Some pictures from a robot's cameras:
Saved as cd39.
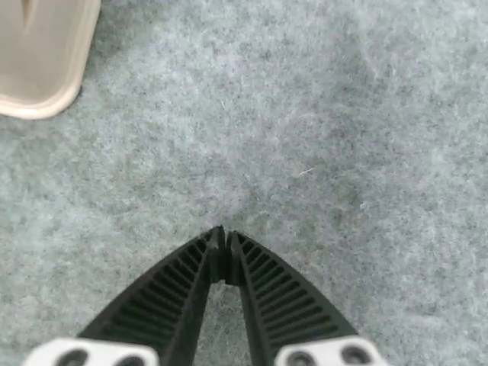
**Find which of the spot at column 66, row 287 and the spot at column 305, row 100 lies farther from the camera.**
spot at column 305, row 100

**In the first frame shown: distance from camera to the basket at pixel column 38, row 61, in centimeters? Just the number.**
12.3

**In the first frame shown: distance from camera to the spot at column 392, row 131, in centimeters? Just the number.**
17.0

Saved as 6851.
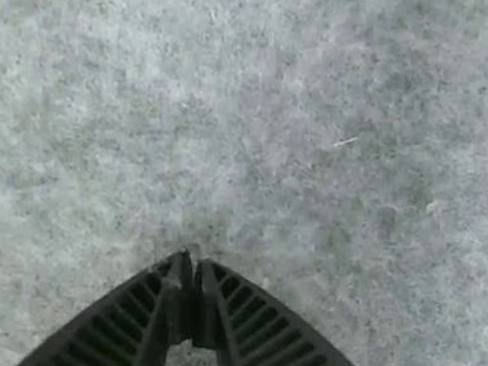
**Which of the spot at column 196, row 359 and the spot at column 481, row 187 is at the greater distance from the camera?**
spot at column 481, row 187

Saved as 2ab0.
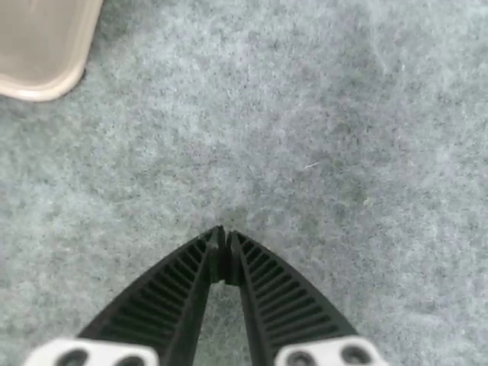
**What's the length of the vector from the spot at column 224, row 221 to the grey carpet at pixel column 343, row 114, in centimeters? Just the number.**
7.6

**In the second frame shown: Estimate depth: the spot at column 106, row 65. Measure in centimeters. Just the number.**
14.4

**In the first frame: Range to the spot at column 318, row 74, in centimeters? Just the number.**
16.7

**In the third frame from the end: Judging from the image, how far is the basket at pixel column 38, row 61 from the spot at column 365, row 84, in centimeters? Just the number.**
14.1

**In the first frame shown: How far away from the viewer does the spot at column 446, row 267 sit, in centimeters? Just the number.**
16.5

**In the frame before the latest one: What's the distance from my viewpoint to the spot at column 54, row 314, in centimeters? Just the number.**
13.7

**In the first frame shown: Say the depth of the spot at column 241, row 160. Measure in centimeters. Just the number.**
15.5

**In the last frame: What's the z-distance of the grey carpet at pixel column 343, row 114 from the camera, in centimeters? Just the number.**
16.3

